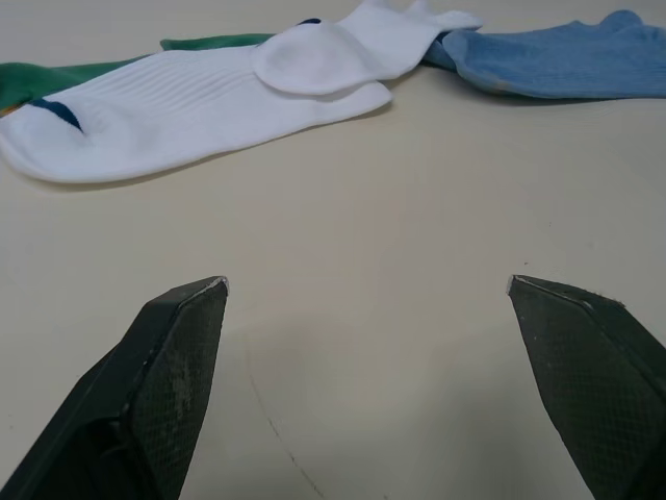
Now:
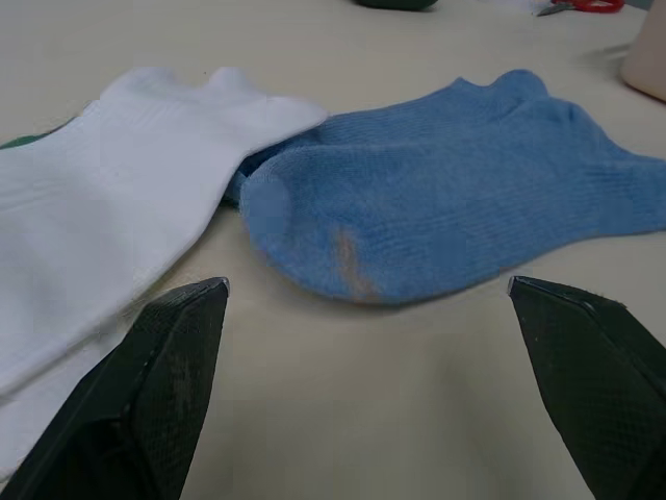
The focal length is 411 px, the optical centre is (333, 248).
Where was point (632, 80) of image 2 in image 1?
out of view
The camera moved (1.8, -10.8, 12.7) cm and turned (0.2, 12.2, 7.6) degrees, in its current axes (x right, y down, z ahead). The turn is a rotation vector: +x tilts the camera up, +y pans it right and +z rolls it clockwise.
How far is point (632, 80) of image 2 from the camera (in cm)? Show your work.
In image 1: out of view, so can't triangulate
Estimated depth ~ 33.2 cm
